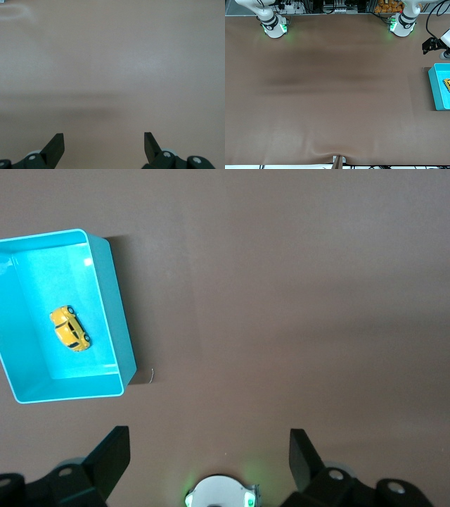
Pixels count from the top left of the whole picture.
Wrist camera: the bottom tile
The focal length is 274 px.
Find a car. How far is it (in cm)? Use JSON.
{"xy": [70, 329], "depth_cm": 59.2}
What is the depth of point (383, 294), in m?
0.571
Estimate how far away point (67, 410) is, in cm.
68.5
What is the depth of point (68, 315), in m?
0.595
